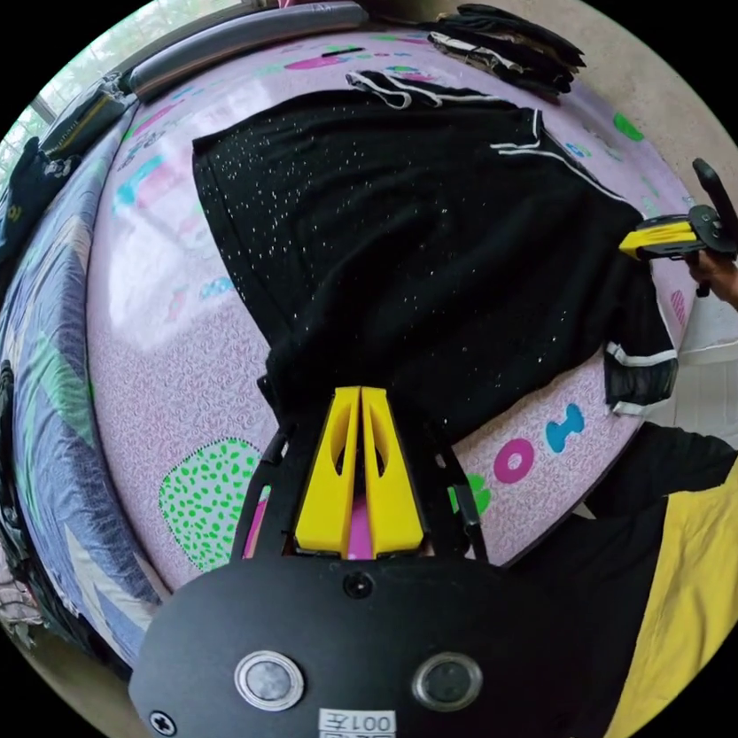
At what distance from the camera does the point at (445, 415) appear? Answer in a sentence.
From the lens, the point at (445, 415) is about 19.4 cm away.
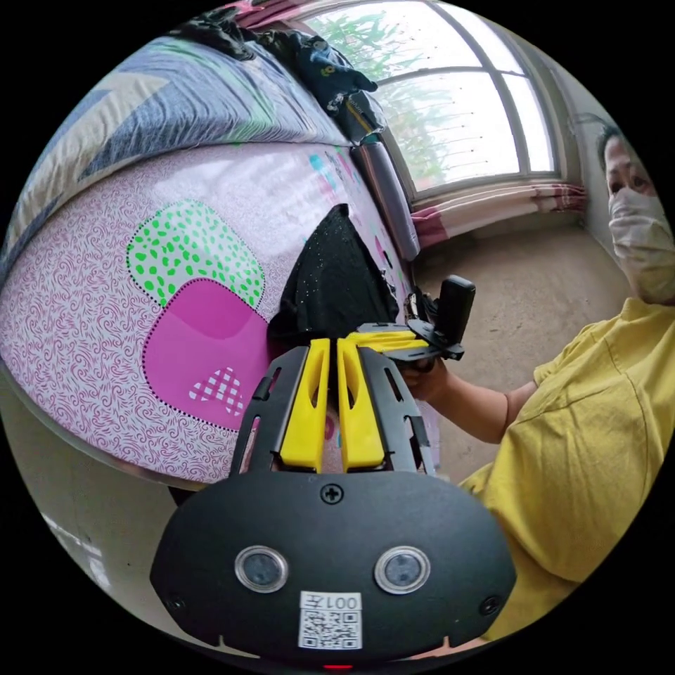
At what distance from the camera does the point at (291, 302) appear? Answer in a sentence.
From the lens, the point at (291, 302) is about 27.5 cm away.
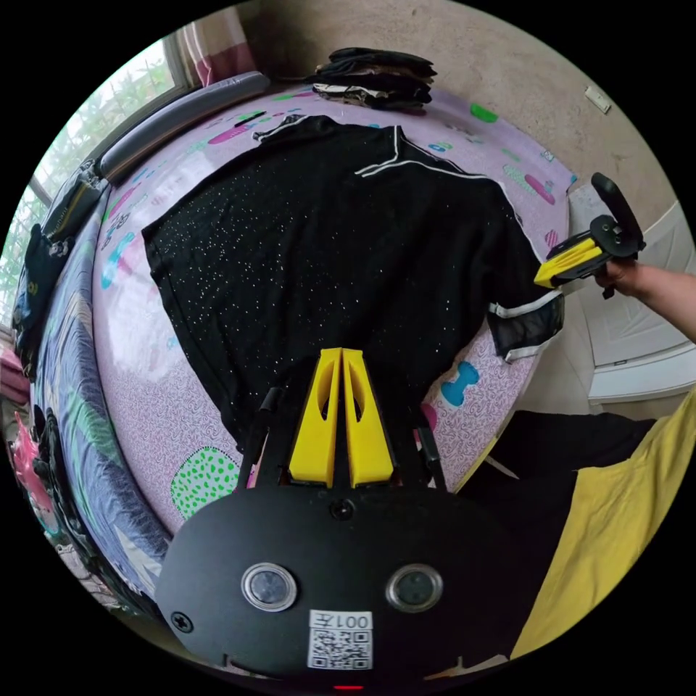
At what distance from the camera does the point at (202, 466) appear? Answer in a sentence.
From the lens, the point at (202, 466) is about 19.2 cm away.
